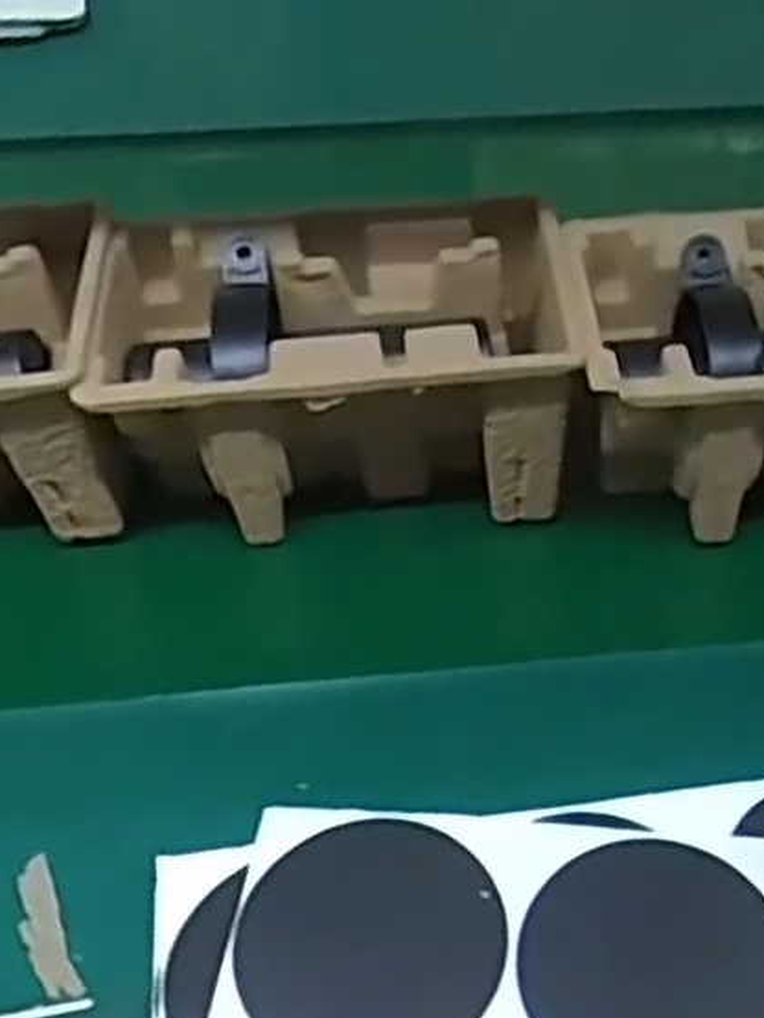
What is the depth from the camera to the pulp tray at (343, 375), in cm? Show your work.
Opposite edges: (73, 394), (584, 355)
Actual size parallel to the image plane ≈ 25.6 cm
Size in the image = √((584 − 73)² + (394 − 355)²) = 512 px
Focal length ≈ 1200 px
Distance from the camera = focal length × actual size ÷ size in the image = 1200 × 25.6 ÷ 512 = 60.0 cm
